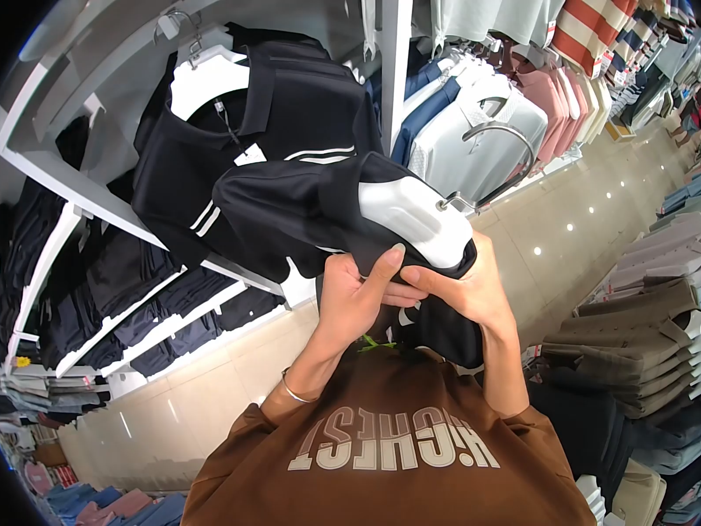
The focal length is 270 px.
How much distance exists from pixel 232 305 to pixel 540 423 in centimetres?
138.4

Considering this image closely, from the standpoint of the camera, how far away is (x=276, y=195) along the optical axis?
10.55 inches

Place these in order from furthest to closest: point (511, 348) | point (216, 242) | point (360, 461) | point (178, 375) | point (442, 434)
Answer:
point (178, 375)
point (216, 242)
point (511, 348)
point (442, 434)
point (360, 461)

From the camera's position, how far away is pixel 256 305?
52.52 inches

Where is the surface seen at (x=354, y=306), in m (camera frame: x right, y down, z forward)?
(0.004, 0.039, 0.238)

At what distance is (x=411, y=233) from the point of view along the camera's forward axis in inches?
9.68

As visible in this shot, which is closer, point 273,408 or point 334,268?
point 334,268

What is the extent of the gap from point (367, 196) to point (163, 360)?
1717mm

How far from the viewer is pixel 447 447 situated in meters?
0.19

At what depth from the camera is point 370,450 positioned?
192 millimetres

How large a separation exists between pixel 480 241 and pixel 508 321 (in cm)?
8.7

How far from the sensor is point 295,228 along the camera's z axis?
0.26 metres

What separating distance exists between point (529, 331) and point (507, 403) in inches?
50.74

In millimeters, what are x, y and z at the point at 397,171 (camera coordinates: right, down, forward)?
(43, -86, 239)

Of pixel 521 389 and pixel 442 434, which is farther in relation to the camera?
pixel 521 389

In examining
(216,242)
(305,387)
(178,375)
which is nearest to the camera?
(305,387)

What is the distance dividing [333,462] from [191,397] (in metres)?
1.82

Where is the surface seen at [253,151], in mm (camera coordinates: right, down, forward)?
(-165, -186, 403)

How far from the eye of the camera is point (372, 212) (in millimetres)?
248

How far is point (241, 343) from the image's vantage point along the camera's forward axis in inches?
55.48

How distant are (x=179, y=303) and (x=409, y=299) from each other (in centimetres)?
101.2

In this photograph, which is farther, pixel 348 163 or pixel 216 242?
pixel 216 242

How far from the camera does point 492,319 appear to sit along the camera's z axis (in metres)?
0.23
